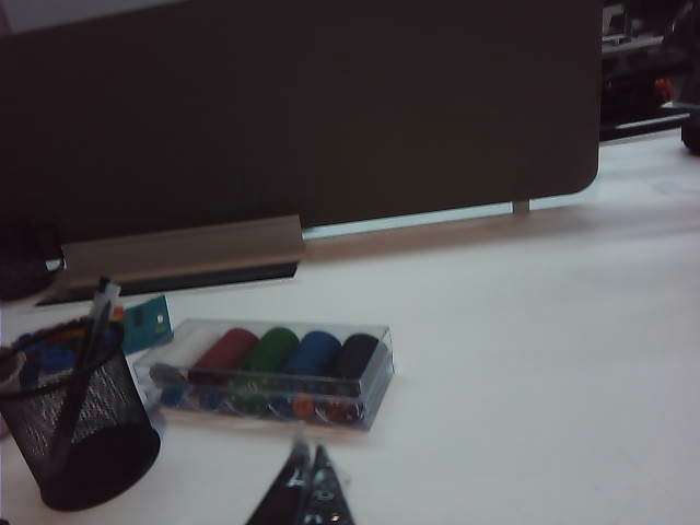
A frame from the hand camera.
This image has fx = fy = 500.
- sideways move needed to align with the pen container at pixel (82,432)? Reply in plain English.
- To line the gripper up with the pen container at pixel (82,432), it needs to move 17.1 cm left.
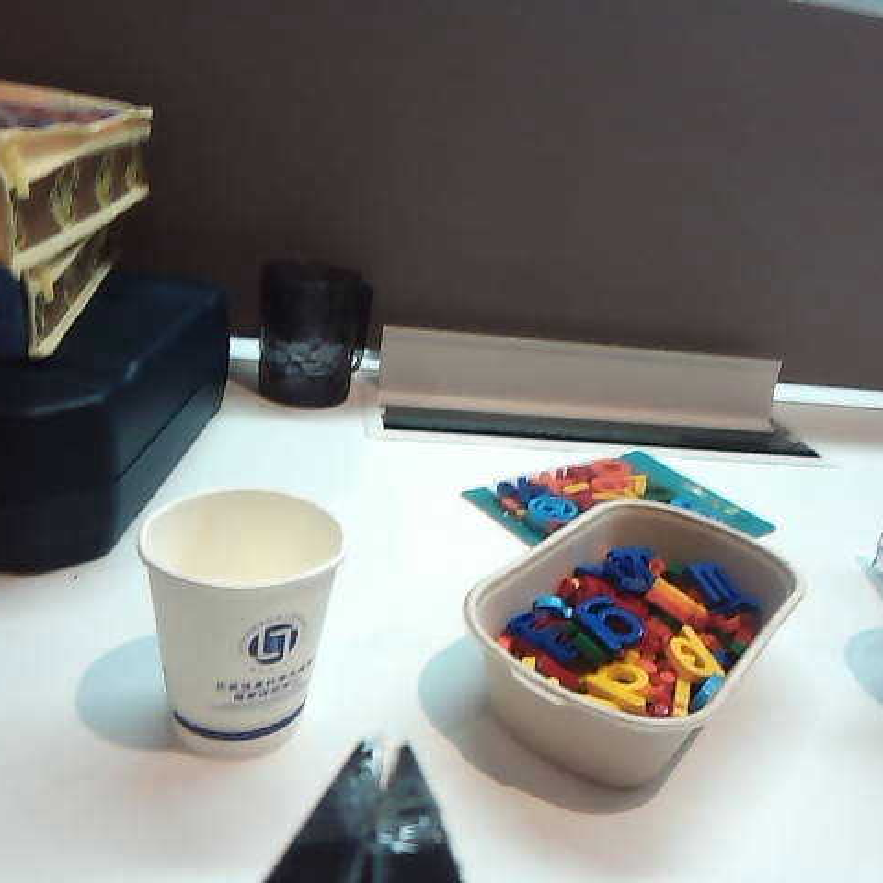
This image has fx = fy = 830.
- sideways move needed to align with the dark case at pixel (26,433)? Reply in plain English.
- To line the gripper up with the dark case at pixel (26,433), it needs to move 19.3 cm left.
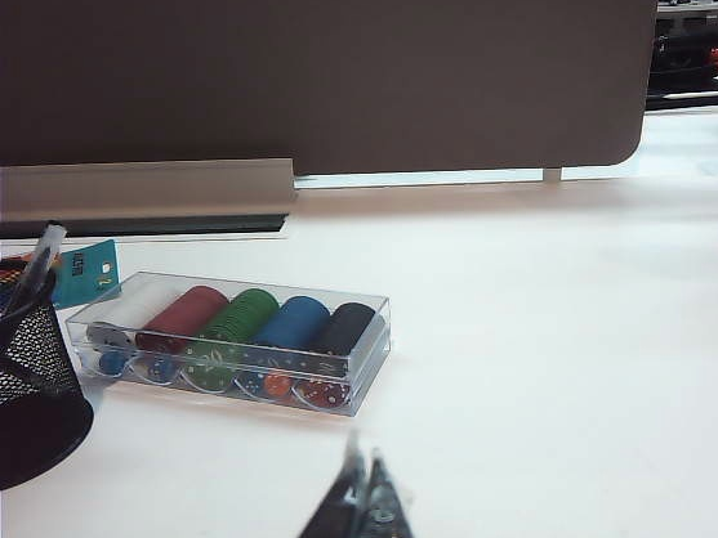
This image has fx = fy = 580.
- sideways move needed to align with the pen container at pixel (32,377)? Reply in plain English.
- To line the gripper up with the pen container at pixel (32,377), it needs to move 20.2 cm left.
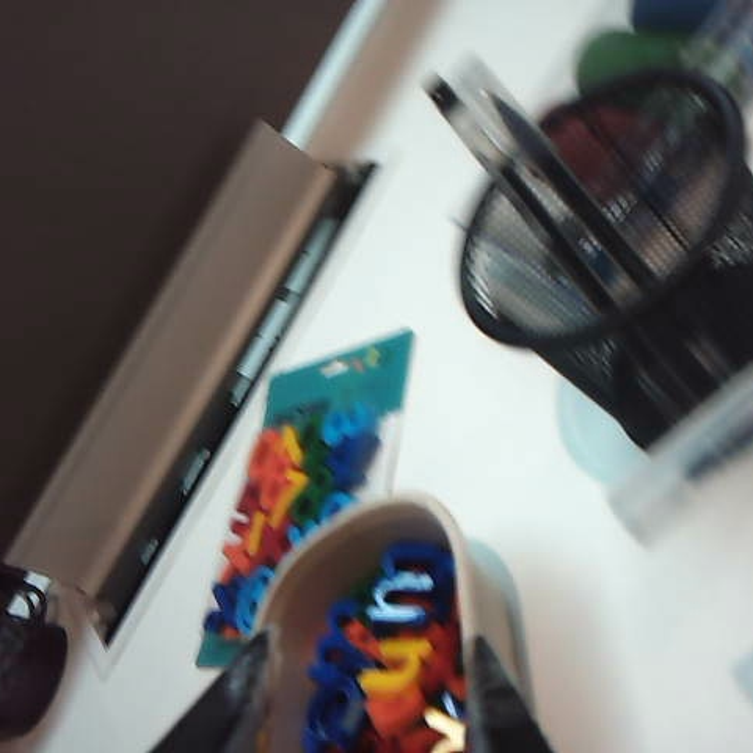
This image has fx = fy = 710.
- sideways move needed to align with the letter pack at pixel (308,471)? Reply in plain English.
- To line the gripper up with the letter pack at pixel (308,471), it needs to move 6.3 cm left.
